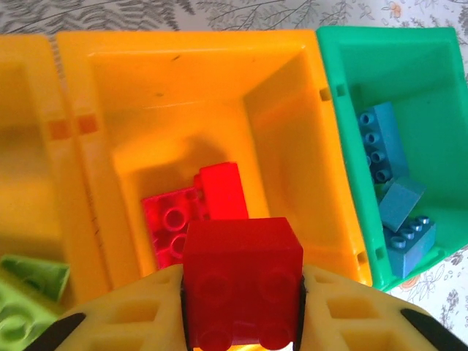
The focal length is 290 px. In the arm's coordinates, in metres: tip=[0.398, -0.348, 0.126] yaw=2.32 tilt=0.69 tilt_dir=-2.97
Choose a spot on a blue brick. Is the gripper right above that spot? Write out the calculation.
Blue brick: pixel (405, 191)
Spot straight below the gripper: (241, 280)
Offset right in the image ≈ 0.147 m
Offset up in the image ≈ 0.031 m
Image right, in the arm's axes = (cos(yaw), sin(yaw)) = (cos(2.32), sin(2.32)) = (-0.681, 0.732)
Image up, in the arm's axes = (-sin(yaw), cos(yaw)) = (-0.732, -0.681)
Move = offset right * image right + offset up * image up = 0.147 * (-0.681, 0.732) + 0.031 * (-0.732, -0.681) = (-0.123, 0.086) m
Goal = tip + move = (0.398, -0.348) + (-0.123, 0.086) = (0.275, -0.262) m
Distance to move = sqrt((-0.123)^2 + 0.086^2) = 0.150 m
Lined up (within 0.02 m)? 0.150 >= 0.02, so no
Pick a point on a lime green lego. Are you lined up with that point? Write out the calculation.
Lime green lego: pixel (46, 276)
Spot straight below the gripper: (241, 280)
Offset right in the image ≈ -0.072 m
Offset up in the image ≈ -0.011 m
Image right, in the arm's axes = (cos(yaw), sin(yaw)) = (cos(2.32), sin(2.32)) = (-0.681, 0.732)
Image up, in the arm's axes = (-sin(yaw), cos(yaw)) = (-0.732, -0.681)
Move = offset right * image right + offset up * image up = -0.072 * (-0.681, 0.732) + (-0.011) * (-0.732, -0.681) = (0.057, -0.045) m
Goal = tip + move = (0.398, -0.348) + (0.057, -0.045) = (0.455, -0.393) m
Distance to move = sqrt(0.057^2 + (-0.045)^2) = 0.073 m
Lined up (within 0.02 m)? 0.073 >= 0.02, so no
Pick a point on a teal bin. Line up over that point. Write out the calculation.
Teal bin: pixel (408, 67)
Spot straight below the gripper: (241, 280)
Offset right in the image ≈ 0.162 m
Offset up in the image ≈ 0.126 m
Image right, in the arm's axes = (cos(yaw), sin(yaw)) = (cos(2.32), sin(2.32)) = (-0.681, 0.732)
Image up, in the arm's axes = (-sin(yaw), cos(yaw)) = (-0.732, -0.681)
Move = offset right * image right + offset up * image up = 0.162 * (-0.681, 0.732) + 0.126 * (-0.732, -0.681) = (-0.203, 0.033) m
Goal = tip + move = (0.398, -0.348) + (-0.203, 0.033) = (0.195, -0.315) m
Distance to move = sqrt((-0.203)^2 + 0.033^2) = 0.206 m
Lined up to begin with (within 0.02 m)? 0.206 >= 0.02, so no
